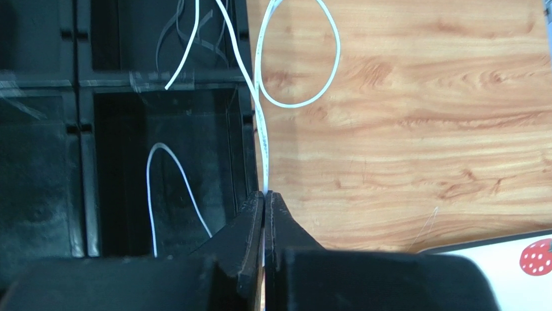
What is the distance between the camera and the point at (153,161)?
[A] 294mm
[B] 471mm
A
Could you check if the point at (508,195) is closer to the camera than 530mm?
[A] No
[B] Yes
B
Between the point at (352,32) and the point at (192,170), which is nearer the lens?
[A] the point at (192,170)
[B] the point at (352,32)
A
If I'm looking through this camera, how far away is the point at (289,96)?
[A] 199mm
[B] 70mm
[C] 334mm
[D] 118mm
C
